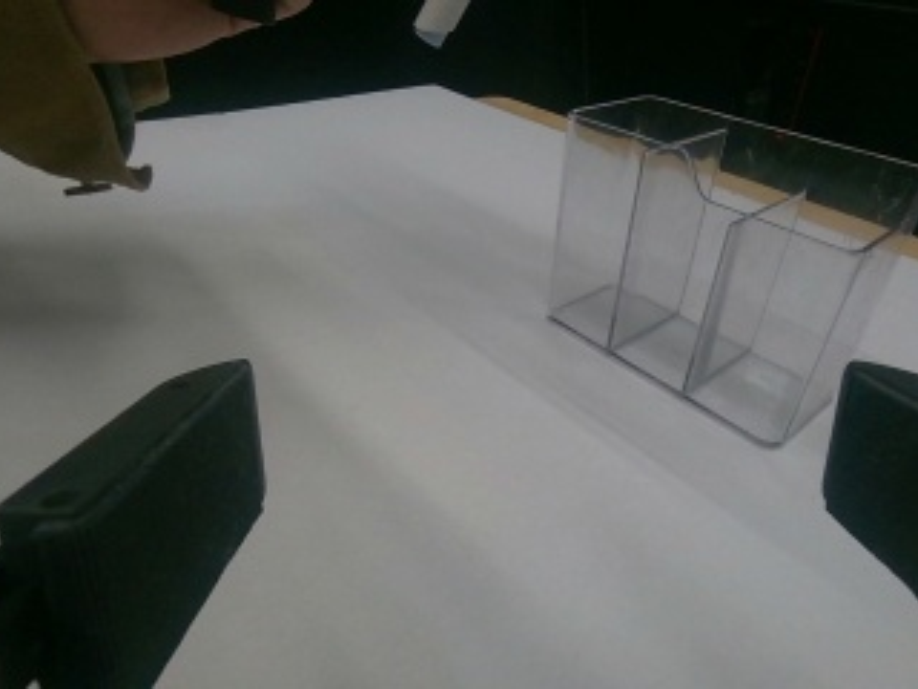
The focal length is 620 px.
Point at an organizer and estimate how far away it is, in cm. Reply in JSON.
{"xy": [735, 222], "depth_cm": 21.0}
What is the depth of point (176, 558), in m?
0.064
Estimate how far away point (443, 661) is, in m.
0.166
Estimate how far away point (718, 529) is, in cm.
20.8
